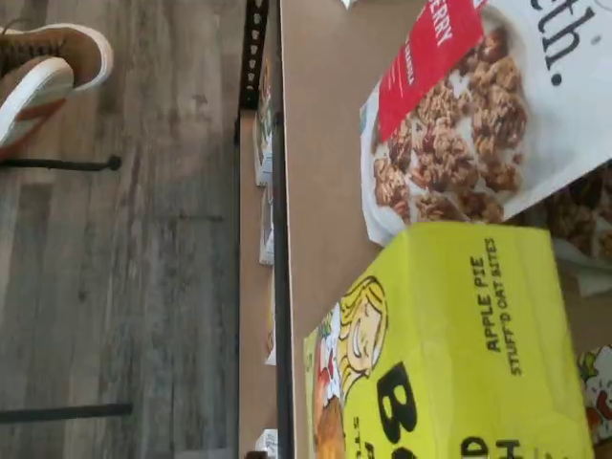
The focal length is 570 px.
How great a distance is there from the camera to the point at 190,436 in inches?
38.24

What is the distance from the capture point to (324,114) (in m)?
0.37

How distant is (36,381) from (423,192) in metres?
0.89

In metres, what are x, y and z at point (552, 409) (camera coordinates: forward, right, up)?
(0.155, 0.064, -0.045)

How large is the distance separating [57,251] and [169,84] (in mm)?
438

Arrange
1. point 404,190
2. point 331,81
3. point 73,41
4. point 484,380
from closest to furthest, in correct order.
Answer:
point 484,380 < point 404,190 < point 331,81 < point 73,41

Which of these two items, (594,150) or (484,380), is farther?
(594,150)

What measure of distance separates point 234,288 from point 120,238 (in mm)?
237

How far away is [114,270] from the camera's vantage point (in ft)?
3.50

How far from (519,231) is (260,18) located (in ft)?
2.80

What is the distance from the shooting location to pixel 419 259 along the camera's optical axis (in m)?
0.17

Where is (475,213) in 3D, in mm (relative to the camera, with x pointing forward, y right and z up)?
(270, 76, 12)

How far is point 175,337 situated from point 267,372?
19.0 centimetres

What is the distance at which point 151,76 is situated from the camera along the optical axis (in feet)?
4.15

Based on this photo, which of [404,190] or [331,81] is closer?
[404,190]

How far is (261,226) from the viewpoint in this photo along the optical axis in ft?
3.42

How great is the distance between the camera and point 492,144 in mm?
242

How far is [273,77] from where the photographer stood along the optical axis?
0.42 m

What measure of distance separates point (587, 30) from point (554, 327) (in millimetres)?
108

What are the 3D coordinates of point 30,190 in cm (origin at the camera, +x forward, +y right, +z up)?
(110.8, -54.2, 9.4)

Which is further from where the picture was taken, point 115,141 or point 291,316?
point 115,141

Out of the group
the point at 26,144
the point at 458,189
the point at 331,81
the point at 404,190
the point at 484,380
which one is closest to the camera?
the point at 484,380

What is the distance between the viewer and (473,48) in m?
0.25
